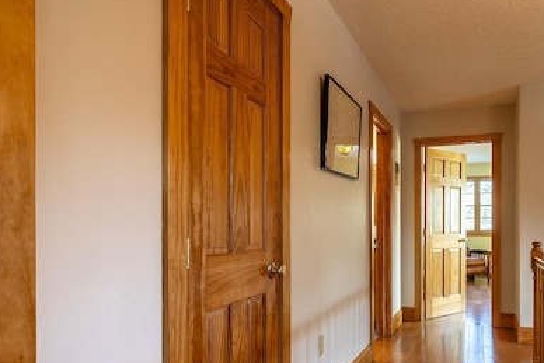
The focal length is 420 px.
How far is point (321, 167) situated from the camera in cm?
227

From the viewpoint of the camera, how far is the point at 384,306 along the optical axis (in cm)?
388

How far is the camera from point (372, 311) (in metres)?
3.19

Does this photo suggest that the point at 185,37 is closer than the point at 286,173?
Yes

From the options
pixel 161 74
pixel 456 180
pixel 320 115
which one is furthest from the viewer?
pixel 456 180

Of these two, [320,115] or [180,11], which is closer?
[180,11]

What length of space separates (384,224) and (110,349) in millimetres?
3296

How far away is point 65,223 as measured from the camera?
3.01ft

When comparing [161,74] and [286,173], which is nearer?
[161,74]

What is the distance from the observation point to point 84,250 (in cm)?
96

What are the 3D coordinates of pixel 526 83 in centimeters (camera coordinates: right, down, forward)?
(238, -92, 364)

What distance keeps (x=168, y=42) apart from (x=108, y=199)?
0.46 metres

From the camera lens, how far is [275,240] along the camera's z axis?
178 cm

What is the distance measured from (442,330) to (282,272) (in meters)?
3.05

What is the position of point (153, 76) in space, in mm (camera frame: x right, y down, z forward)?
(-295, -268, 1167)

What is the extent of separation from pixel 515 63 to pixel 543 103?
0.71 m

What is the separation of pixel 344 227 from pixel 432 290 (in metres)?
2.59

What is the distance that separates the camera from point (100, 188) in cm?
101

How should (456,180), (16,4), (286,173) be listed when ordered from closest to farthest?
(16,4) → (286,173) → (456,180)

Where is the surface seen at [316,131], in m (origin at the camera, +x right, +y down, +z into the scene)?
(0.25, -0.27, 2.24)

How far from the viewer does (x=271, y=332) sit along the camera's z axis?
5.69 feet

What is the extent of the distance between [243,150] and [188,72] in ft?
1.31

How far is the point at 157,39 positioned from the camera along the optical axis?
119 cm
